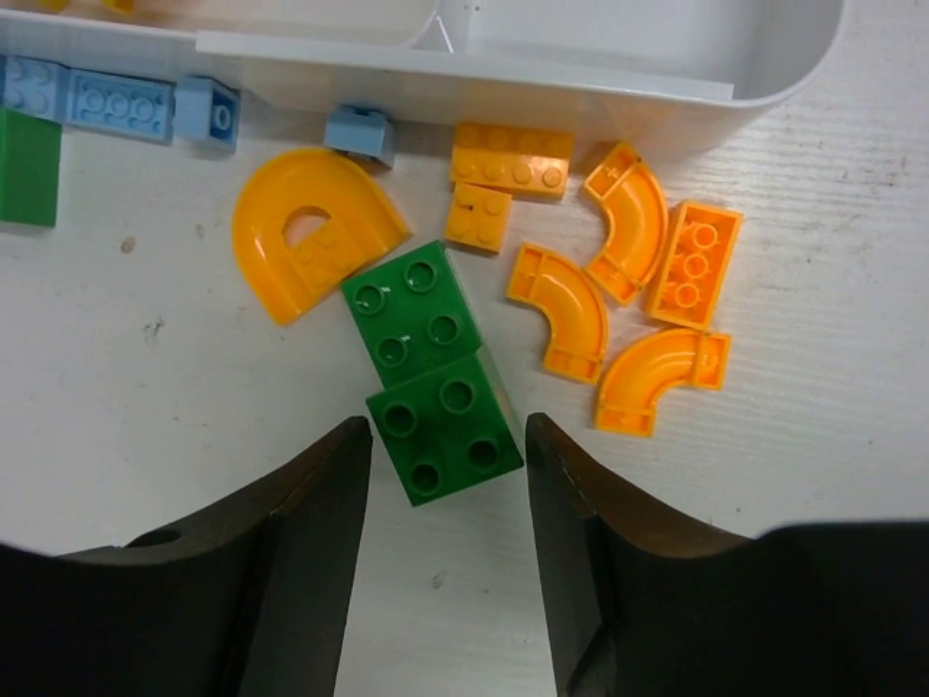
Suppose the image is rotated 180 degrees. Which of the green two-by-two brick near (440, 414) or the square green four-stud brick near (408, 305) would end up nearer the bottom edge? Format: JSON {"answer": "the square green four-stud brick"}
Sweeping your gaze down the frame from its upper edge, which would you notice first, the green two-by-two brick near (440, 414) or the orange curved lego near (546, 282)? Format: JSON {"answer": "the orange curved lego"}
